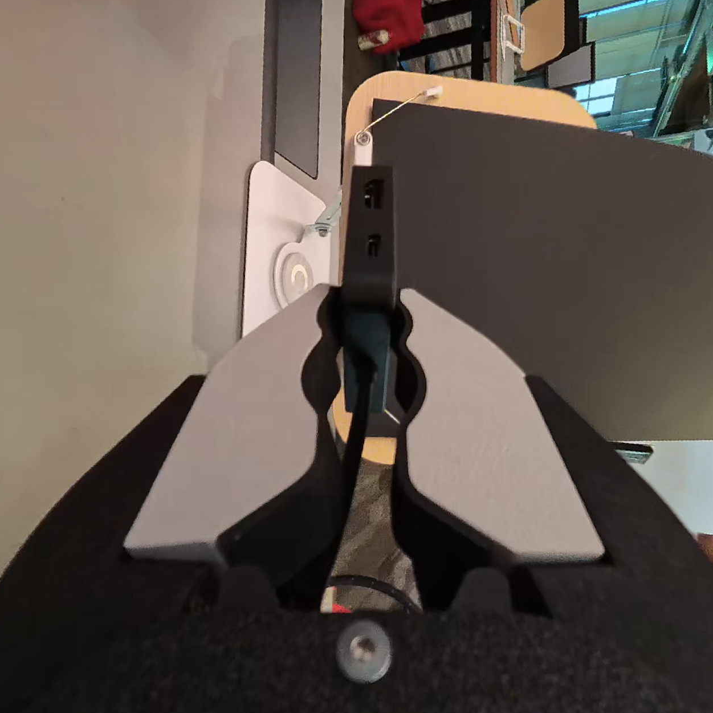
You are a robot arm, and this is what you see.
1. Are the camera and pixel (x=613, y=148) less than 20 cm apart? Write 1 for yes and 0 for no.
0
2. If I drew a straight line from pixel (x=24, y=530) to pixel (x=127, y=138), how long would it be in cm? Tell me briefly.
roughly 26.1 cm
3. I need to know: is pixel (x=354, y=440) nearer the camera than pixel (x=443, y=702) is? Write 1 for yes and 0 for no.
0
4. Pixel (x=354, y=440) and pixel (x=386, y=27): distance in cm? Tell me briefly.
About 277.4 cm.
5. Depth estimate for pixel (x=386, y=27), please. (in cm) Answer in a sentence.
The depth is 228.2 cm.
